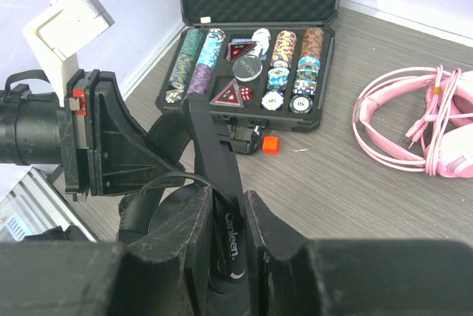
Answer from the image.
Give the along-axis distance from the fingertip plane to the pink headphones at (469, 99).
Approximately 234 mm.
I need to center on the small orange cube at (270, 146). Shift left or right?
Right.
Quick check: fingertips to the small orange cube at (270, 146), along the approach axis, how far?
Approximately 271 mm.
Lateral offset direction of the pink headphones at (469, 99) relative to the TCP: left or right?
Right.
